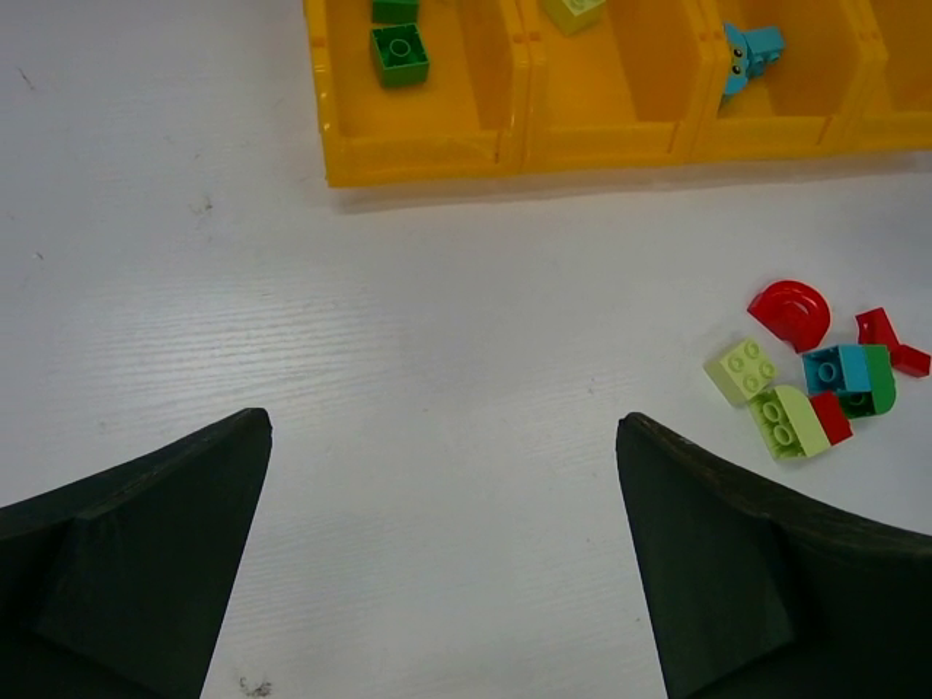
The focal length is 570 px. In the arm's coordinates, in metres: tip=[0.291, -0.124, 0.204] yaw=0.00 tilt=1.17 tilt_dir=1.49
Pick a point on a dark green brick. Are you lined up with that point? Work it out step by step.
Dark green brick: pixel (396, 47)
Spot straight below the gripper: (384, 477)
Offset right in the picture: about -0.007 m, ignoring height (the point only appears right of the landing spot because of the viewpoint)
Offset up in the picture: about 0.275 m
Picture right, in the arm's axes = (cos(yaw), sin(yaw)) = (cos(0.00), sin(0.00)) = (1.000, 0.000)
Picture up, in the arm's axes = (-sin(yaw), cos(yaw)) = (0.000, 1.000)
Move = offset right * picture right + offset up * picture up = -0.007 * (1.000, 0.000) + 0.275 * (0.000, 1.000) = (-0.007, 0.275) m
Goal = tip + move = (0.291, -0.124) + (-0.007, 0.275) = (0.284, 0.151) m
Distance to move = sqrt((-0.007)^2 + 0.275^2) = 0.275 m
Lined up (within 0.02 m)? 0.275 >= 0.02, so no
